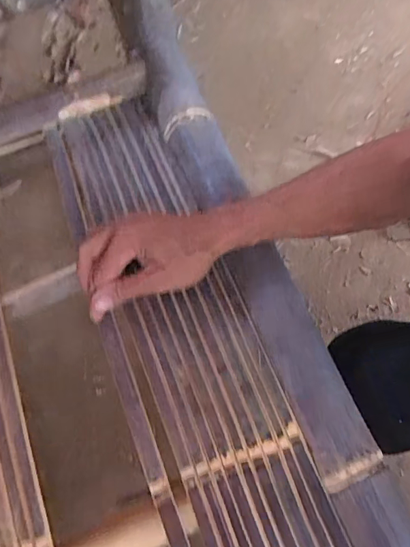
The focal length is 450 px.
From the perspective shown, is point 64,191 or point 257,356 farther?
point 64,191

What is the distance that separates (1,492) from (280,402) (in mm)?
257

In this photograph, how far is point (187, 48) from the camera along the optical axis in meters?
1.089

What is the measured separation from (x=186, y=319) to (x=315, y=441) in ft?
0.544

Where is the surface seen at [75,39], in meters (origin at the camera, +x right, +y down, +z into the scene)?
(-0.290, -0.536, 1.135)

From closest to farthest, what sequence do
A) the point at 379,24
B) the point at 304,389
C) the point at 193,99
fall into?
1. the point at 304,389
2. the point at 193,99
3. the point at 379,24

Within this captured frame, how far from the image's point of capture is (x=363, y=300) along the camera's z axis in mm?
802

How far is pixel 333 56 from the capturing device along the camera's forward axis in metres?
1.031

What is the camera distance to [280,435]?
0.384 meters

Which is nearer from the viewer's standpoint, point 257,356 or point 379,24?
point 257,356

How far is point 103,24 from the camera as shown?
1.114 meters

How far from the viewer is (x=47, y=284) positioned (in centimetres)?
51.0

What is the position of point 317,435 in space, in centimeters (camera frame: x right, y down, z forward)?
(9.9, 14.3, 37.6)

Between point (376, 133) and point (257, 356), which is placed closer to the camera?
point (257, 356)

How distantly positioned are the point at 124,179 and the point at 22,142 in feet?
0.502

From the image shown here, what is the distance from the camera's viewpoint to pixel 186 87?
1.852 feet

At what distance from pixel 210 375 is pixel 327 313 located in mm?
442

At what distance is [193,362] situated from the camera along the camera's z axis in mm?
427

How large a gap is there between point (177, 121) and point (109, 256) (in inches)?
8.64

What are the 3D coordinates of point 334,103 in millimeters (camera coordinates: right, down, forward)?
(285, -367, 976)

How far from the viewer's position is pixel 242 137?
3.248 feet

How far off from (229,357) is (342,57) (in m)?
0.885

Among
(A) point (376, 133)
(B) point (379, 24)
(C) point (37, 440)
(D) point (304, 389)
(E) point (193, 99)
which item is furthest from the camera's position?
(B) point (379, 24)
